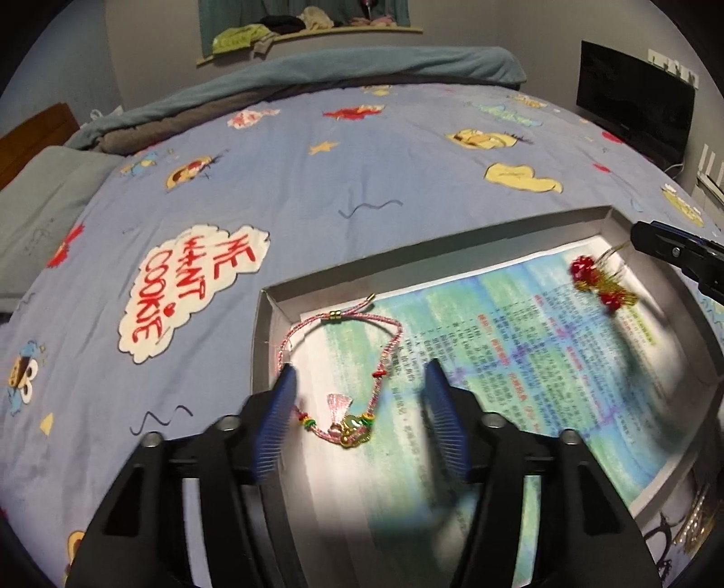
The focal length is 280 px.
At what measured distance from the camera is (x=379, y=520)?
0.095m

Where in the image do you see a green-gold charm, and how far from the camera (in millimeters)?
(357, 427), 125 millimeters

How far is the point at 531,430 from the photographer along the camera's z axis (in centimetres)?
11.0

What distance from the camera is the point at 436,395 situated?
0.324 ft

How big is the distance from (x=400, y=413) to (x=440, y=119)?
49.6cm

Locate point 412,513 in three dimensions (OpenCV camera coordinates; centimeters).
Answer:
(2.2, 9.6, 9.5)

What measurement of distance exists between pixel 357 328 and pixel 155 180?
521mm

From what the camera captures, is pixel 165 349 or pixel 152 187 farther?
pixel 152 187

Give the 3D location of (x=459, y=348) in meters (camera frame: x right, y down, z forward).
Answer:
(0.054, 0.028, 0.146)

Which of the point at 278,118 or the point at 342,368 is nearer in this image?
the point at 342,368

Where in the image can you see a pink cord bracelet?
(344, 362)

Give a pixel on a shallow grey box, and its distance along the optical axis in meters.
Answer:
(264, 344), 0.135 meters

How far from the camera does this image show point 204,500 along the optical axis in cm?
4.5

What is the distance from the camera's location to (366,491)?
0.105 m

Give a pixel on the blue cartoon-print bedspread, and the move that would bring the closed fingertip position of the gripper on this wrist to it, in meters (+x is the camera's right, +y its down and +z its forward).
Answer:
(317, 181), offset (-0.049, -0.165, 0.156)

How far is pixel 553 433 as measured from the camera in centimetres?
10.6

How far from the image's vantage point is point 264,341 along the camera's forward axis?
0.442 feet

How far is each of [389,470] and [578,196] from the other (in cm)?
33.1

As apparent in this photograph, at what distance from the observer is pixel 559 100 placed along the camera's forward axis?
106.2cm

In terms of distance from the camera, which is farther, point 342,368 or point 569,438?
point 342,368

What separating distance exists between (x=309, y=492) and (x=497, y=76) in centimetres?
123.6
